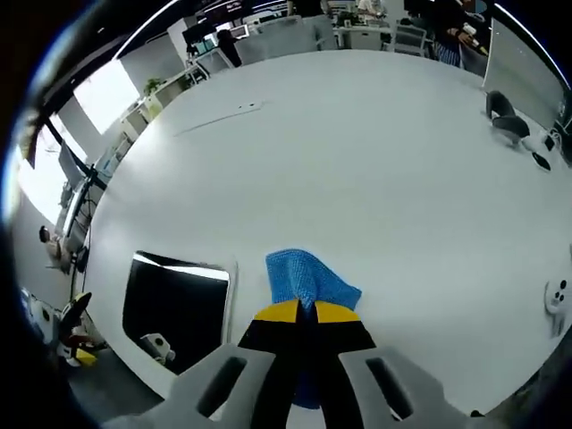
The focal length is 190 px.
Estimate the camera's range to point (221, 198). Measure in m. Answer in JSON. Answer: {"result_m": 0.25}
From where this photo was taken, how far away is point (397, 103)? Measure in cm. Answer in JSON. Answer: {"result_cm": 30}
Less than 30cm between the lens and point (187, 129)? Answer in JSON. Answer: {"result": false}
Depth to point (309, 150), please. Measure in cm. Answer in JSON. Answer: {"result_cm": 26}
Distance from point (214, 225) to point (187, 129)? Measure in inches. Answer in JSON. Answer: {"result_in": 15}
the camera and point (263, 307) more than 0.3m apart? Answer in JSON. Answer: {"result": false}
